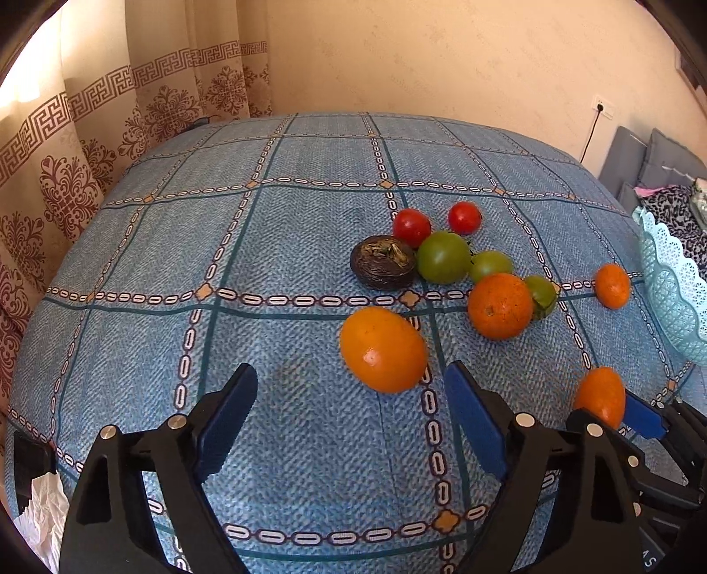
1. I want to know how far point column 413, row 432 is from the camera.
Approximately 116 mm.
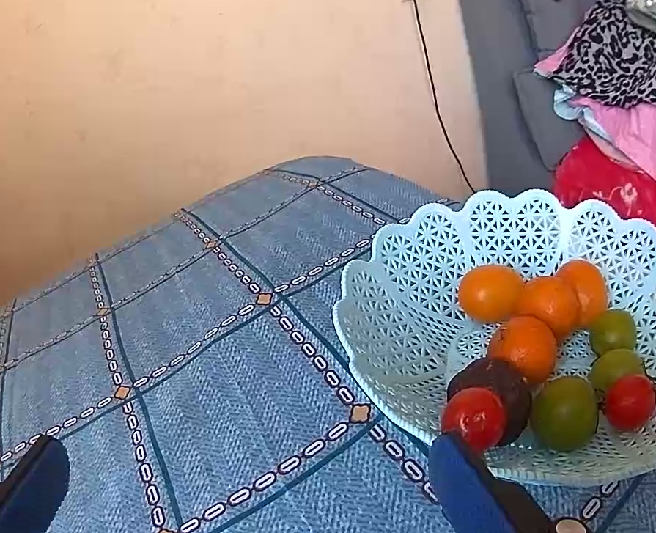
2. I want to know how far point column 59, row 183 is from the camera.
Approximately 956 mm.
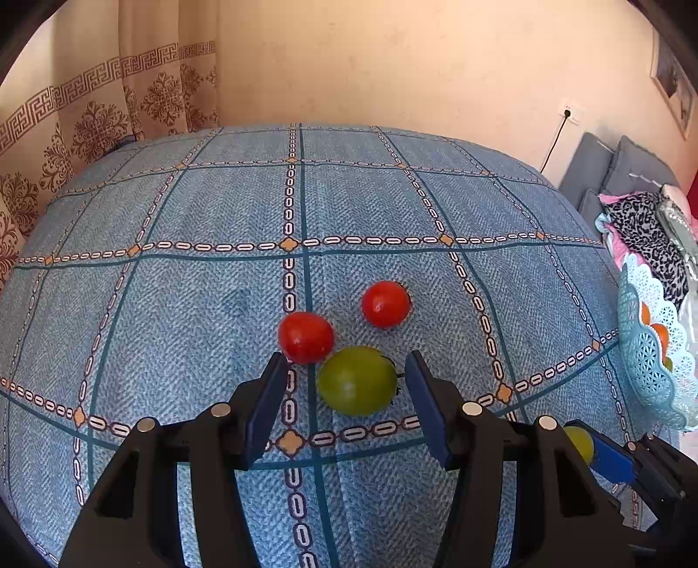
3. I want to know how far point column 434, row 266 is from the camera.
Approximately 190 mm.
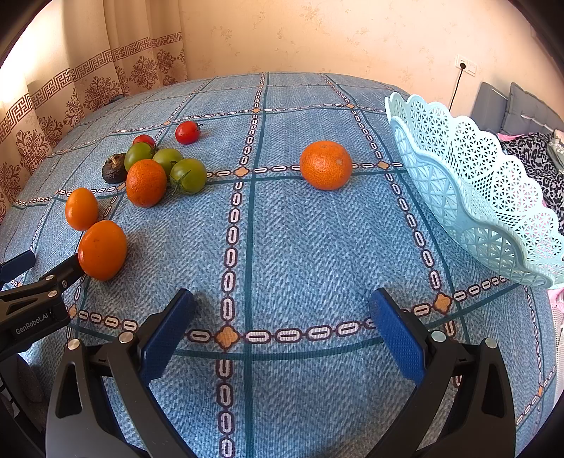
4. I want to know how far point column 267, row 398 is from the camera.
Approximately 80 mm.
